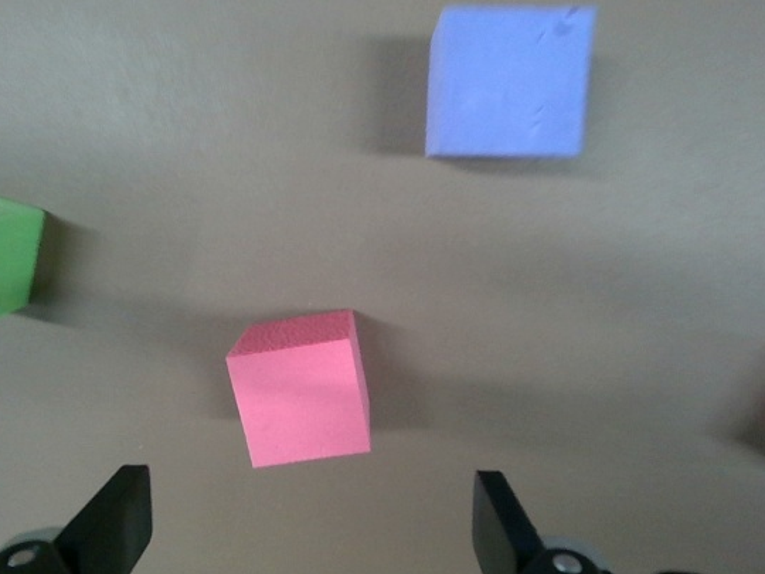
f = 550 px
Image up/down needed from the gripper's centerline for the deeper pink block at (296, 376)	up
the deeper pink block at (296, 376) side relative to gripper (left/right)	left
the deeper pink block at (296, 376) distance along gripper axis (cm)	10.2
